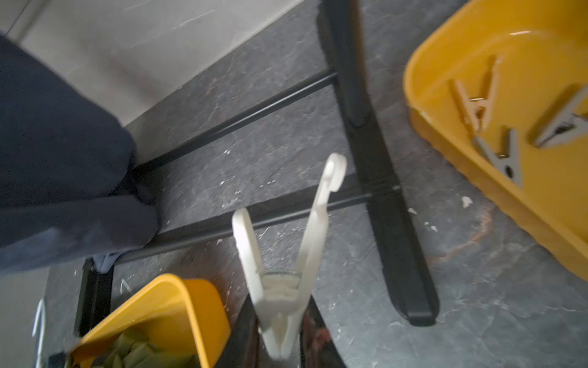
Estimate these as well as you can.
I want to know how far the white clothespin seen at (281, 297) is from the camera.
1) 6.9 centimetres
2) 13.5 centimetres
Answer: 1
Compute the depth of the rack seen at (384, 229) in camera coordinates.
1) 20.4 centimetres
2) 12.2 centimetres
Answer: 1
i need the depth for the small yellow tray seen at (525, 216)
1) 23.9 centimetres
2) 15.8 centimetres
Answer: 2
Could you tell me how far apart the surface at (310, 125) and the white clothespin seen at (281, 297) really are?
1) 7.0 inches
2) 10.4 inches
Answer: 2
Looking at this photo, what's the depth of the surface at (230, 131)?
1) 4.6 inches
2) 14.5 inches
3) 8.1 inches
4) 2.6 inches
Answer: 2
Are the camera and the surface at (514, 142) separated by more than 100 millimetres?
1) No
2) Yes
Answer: 2
